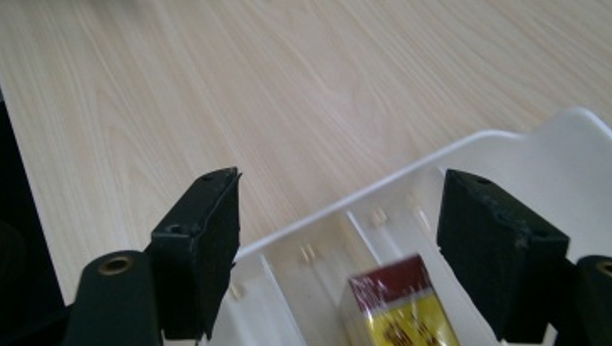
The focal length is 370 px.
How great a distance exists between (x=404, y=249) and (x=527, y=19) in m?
0.235

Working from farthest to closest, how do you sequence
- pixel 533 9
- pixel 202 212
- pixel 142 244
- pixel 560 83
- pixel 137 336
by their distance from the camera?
pixel 533 9, pixel 560 83, pixel 142 244, pixel 202 212, pixel 137 336

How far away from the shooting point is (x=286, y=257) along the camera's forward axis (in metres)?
0.226

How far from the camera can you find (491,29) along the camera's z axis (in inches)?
12.11

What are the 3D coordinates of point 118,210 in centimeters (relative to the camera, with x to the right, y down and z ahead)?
(-13.1, 2.6, 25.3)

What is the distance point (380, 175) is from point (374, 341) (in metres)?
0.164

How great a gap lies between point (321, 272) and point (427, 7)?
24.8 cm

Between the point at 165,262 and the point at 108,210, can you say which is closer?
the point at 165,262

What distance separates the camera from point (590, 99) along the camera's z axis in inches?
10.90

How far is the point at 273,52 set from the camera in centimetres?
30.6

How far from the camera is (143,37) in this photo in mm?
318

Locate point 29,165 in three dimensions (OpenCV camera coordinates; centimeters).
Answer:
(-20.7, -0.6, 27.0)

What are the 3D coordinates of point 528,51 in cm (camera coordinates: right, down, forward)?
(18.3, -10.0, 29.7)

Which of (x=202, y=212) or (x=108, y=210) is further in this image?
(x=108, y=210)

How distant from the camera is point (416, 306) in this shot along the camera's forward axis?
10.5 cm

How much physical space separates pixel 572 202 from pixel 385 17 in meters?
0.208

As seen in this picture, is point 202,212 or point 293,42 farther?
point 293,42

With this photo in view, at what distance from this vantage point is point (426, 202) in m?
0.241

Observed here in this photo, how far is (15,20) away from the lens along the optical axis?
33.1 centimetres

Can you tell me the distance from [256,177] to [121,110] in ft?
0.415

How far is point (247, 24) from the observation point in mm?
320

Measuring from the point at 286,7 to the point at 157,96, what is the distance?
13.9 cm

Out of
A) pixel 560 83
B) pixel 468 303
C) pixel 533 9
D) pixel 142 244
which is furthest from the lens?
pixel 533 9
